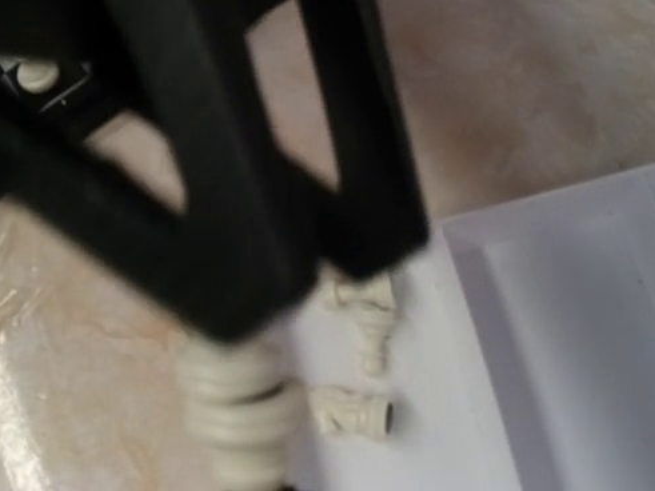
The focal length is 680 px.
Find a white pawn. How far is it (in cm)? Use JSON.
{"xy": [340, 411], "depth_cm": 23.4}
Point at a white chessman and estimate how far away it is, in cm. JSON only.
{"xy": [246, 410], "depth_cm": 8.6}
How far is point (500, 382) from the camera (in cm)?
23.6
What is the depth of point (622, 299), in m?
0.241
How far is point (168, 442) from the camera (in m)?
0.246
